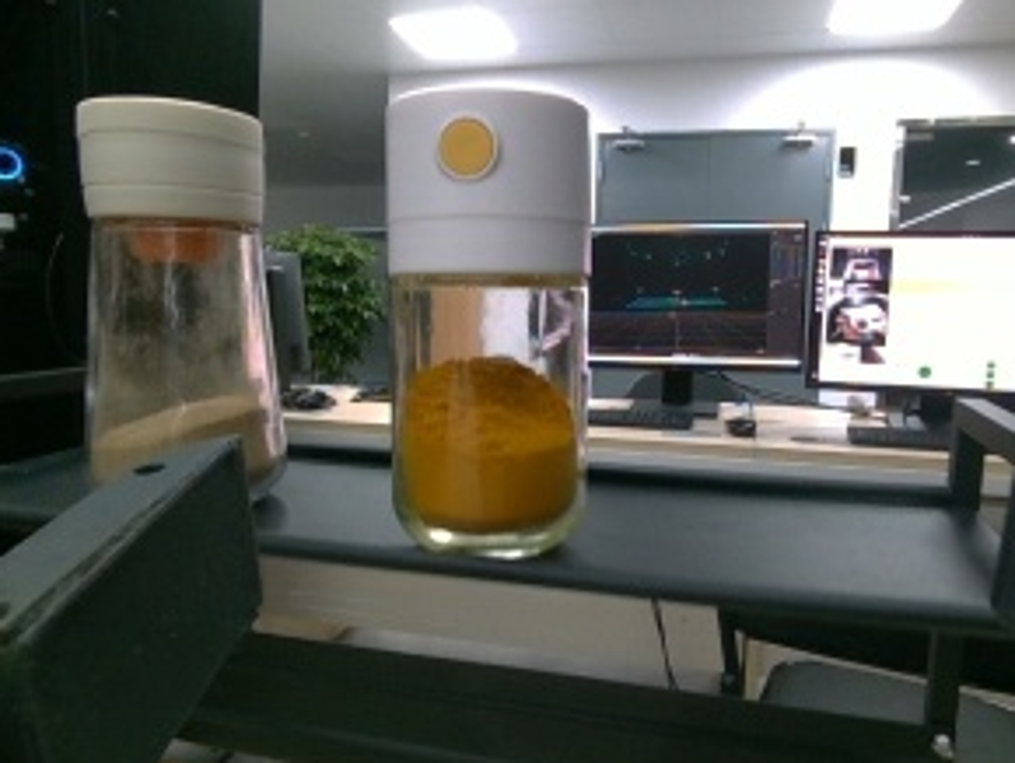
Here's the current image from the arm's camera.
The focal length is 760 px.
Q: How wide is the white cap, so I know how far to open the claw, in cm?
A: Edge to edge, the white cap spans 6cm.
